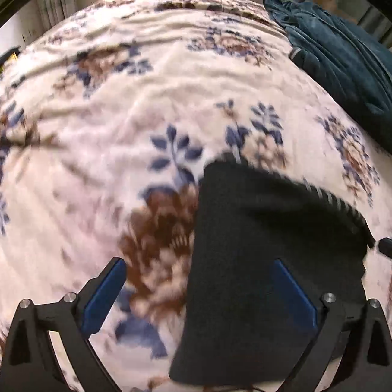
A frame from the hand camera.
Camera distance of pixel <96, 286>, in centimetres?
About 7 cm from the camera.
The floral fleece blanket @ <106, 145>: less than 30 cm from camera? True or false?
True.
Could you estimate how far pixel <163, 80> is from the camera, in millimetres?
Its depth is about 255 mm.
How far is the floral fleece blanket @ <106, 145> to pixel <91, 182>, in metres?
0.05 m or so.
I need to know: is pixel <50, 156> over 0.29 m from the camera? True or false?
False.
